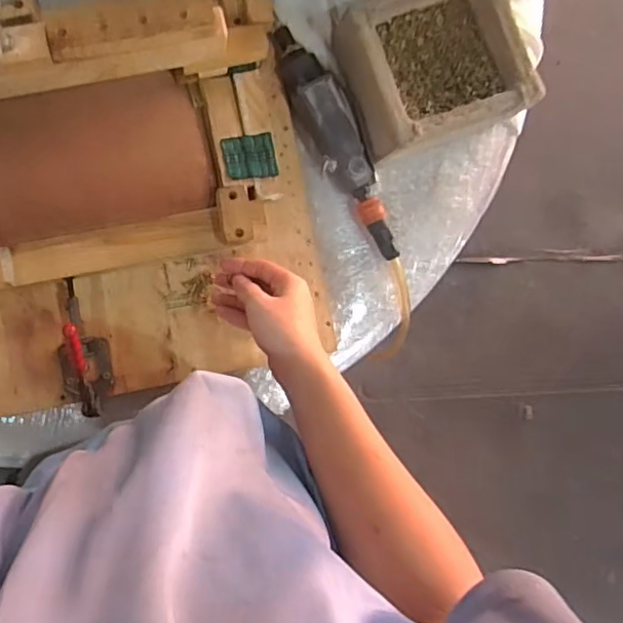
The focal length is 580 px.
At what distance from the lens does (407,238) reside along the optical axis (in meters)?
0.722

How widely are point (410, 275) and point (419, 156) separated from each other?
0.143m

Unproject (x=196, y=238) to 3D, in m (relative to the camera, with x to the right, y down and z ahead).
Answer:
(-0.128, -0.080, 0.619)

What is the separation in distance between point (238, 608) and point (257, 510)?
114 millimetres

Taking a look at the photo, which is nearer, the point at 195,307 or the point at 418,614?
the point at 418,614

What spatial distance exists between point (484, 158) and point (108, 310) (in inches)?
19.12

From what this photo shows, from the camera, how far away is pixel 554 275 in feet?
5.205

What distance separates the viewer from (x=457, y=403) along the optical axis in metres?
1.601

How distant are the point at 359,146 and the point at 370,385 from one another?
2.961 ft

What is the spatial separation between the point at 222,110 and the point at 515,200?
1231mm

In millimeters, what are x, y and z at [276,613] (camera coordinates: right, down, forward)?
(-16, 123, 242)

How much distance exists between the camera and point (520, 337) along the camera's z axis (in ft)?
5.244

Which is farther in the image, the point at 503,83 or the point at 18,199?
the point at 503,83

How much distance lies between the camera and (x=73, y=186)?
55.9 centimetres

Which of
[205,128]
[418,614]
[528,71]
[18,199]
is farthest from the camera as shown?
[528,71]

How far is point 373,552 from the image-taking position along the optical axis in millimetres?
448

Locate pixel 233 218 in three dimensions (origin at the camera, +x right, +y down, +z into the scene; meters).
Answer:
(-0.084, -0.098, 0.600)

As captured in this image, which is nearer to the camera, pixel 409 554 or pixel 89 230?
pixel 409 554

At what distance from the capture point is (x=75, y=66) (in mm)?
514

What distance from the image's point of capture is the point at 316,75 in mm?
658

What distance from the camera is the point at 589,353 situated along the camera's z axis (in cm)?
163.7

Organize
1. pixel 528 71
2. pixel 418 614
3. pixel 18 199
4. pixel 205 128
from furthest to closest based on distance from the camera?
pixel 528 71 → pixel 205 128 → pixel 18 199 → pixel 418 614

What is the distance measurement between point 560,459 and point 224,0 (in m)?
1.454
